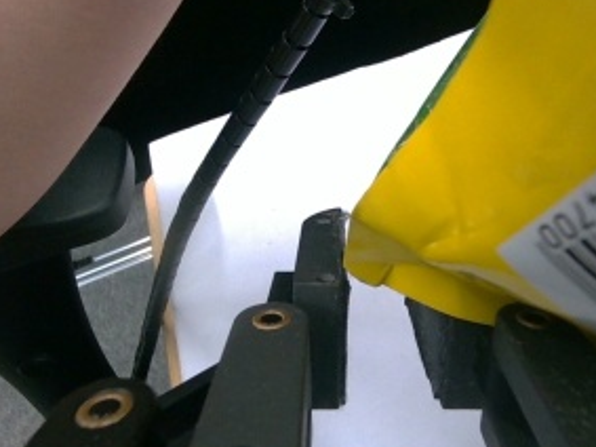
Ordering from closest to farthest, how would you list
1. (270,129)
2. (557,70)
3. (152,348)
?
1. (557,70)
2. (152,348)
3. (270,129)

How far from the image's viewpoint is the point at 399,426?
0.190 metres

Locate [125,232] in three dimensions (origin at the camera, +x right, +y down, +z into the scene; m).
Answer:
(-0.464, 0.026, 1.289)

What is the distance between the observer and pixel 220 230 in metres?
0.291

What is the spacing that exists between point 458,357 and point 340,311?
0.023 m

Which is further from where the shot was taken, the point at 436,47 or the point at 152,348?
the point at 436,47

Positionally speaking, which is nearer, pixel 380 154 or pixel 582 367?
pixel 582 367

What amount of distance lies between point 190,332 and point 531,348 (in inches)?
8.28

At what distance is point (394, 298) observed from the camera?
23.0 centimetres

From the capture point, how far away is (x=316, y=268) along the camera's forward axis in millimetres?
89

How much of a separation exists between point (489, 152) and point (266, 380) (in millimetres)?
44

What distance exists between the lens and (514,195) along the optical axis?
66 mm

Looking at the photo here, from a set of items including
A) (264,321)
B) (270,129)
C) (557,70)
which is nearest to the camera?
(557,70)

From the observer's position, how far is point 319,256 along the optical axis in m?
0.093

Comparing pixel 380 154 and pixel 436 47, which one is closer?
pixel 380 154

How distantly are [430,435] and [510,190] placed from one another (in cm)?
14.8

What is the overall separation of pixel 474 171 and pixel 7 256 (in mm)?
231

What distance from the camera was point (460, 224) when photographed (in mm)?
66

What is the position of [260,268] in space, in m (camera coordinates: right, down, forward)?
(-0.021, 0.026, 0.264)

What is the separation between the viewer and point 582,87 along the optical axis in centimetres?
5.8

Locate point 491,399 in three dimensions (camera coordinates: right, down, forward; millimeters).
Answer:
(33, 30, 75)

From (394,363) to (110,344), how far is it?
1008 millimetres

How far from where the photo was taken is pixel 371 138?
1.026 ft
